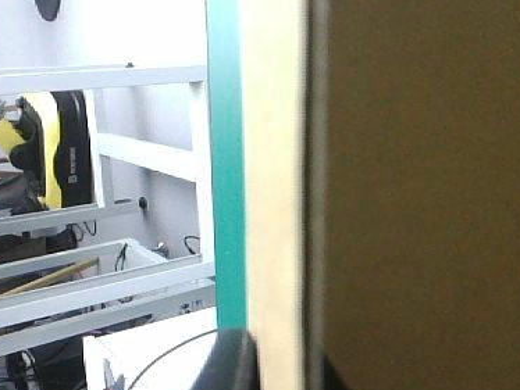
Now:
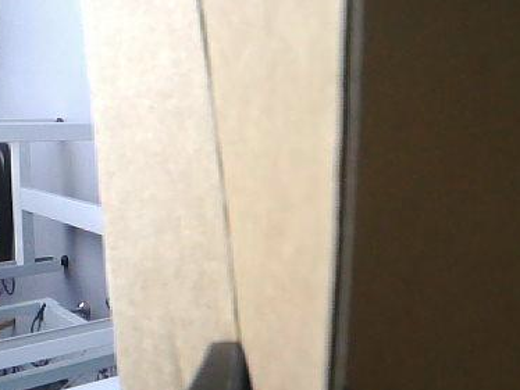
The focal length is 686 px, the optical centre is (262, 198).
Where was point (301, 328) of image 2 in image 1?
moved
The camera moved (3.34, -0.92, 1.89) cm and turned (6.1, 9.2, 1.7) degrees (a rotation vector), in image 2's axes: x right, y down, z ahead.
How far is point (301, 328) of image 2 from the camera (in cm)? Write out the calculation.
Match in image 1: it moved, so can't triangulate
Estimated depth ≈ 8.0 cm
